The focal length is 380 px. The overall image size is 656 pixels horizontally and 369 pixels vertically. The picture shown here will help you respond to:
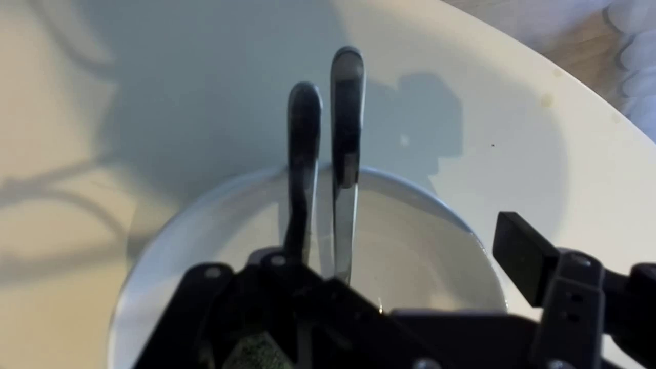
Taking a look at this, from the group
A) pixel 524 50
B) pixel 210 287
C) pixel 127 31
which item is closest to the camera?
pixel 210 287

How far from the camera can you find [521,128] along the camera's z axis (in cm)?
22.8

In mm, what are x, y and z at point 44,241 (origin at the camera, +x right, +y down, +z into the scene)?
(-153, 30, 201)

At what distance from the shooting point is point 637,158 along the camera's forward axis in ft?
0.786

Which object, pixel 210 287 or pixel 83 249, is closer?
pixel 210 287

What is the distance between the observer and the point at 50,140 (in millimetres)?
196

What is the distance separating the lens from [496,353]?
0.273 feet

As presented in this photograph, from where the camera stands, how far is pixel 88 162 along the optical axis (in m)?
0.199

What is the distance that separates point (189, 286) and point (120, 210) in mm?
126

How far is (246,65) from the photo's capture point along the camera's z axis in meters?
0.204

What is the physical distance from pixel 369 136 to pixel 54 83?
0.168 m

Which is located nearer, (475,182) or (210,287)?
(210,287)

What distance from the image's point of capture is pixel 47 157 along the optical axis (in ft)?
0.646

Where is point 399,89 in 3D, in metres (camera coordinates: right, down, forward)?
(0.039, -0.055, 0.216)

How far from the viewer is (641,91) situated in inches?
44.43

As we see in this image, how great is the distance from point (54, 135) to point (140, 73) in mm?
55

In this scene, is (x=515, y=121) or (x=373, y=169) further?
(x=515, y=121)

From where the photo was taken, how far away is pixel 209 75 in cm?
20.2

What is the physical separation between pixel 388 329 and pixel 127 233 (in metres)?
0.176

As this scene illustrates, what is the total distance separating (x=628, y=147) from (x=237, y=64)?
245mm

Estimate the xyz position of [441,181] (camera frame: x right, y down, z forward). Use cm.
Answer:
(6.5, -0.2, 22.5)

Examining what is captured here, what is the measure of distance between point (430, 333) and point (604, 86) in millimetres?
1342

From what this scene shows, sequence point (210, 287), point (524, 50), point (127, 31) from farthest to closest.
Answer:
point (524, 50), point (127, 31), point (210, 287)
